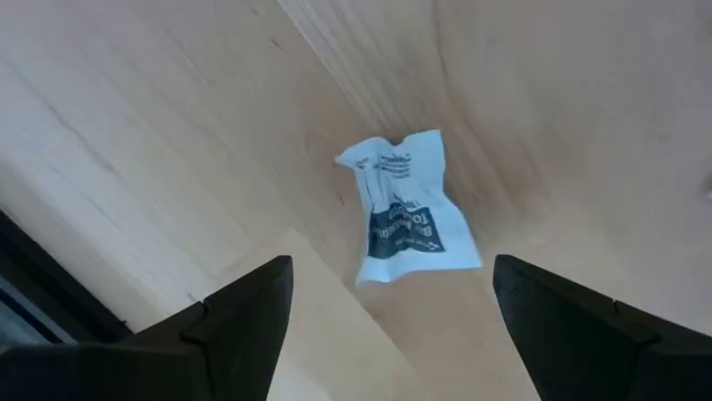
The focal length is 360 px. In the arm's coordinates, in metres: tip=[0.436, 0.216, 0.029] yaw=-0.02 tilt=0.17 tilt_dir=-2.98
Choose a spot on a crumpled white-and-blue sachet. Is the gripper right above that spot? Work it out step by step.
Crumpled white-and-blue sachet: pixel (406, 212)
Spot straight below the gripper: (396, 238)
Gap right in the picture ≈ 0.003 m
Gap up in the picture ≈ 0.010 m
Picture right, in the arm's axes = (cos(yaw), sin(yaw)) = (cos(-0.02), sin(-0.02)) = (1.000, -0.020)
Picture up, in the arm's axes = (-sin(yaw), cos(yaw)) = (0.020, 1.000)
Move = gap right × picture right + gap up × picture up = 0.003 × (1.000, -0.020) + 0.010 × (0.020, 1.000) = (0.003, 0.010) m
Goal = tip + move = (0.436, 0.216) + (0.003, 0.010) = (0.439, 0.226) m
Distance to move = √(0.003² + 0.010²) = 0.010 m
Lined up (within 0.02 m)? 0.010 < 0.02, so yes
